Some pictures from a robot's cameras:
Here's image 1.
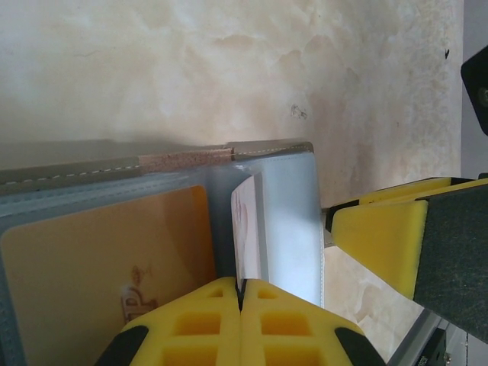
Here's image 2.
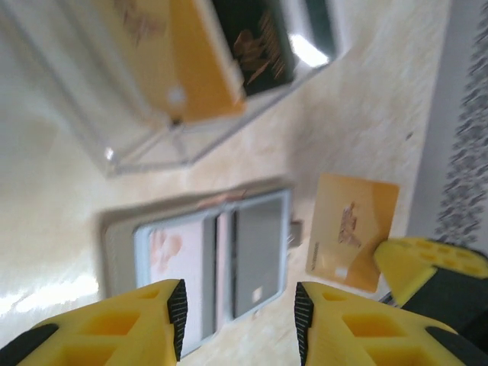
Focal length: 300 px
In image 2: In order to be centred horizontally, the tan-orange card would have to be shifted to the left.
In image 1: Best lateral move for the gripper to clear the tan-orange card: right.
